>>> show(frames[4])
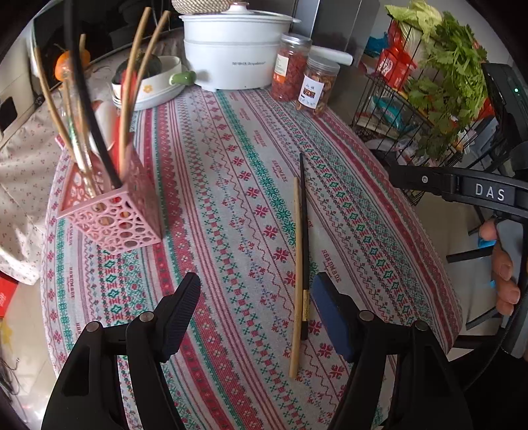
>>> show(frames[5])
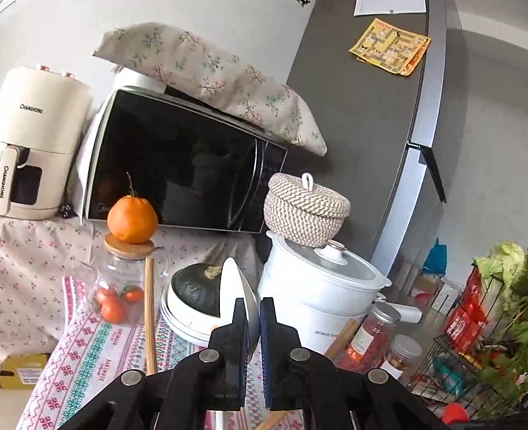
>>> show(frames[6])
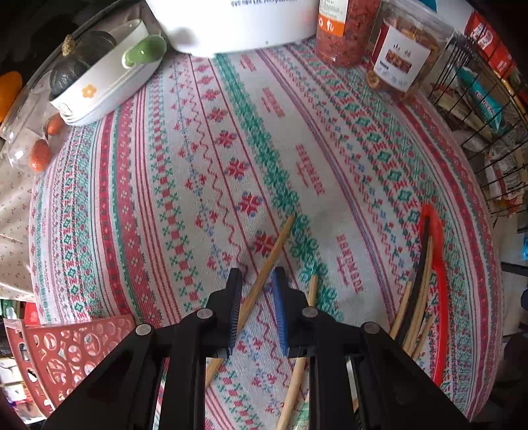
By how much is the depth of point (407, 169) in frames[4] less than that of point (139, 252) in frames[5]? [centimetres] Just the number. 22.3
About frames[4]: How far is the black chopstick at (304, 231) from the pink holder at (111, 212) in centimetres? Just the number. 20.2
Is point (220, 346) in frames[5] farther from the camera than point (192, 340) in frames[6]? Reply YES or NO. YES
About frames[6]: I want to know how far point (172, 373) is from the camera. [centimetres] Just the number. 4.5
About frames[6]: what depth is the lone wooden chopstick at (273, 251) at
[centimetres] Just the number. 13.0
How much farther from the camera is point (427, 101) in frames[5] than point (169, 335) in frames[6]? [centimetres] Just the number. 50.0
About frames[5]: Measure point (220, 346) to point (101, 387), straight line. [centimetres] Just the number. 27.1
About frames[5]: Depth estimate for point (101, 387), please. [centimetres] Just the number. 20.4
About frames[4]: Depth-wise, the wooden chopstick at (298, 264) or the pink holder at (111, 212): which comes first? pink holder
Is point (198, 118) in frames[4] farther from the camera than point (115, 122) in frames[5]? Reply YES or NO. NO
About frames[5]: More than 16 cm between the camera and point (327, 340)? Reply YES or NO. YES
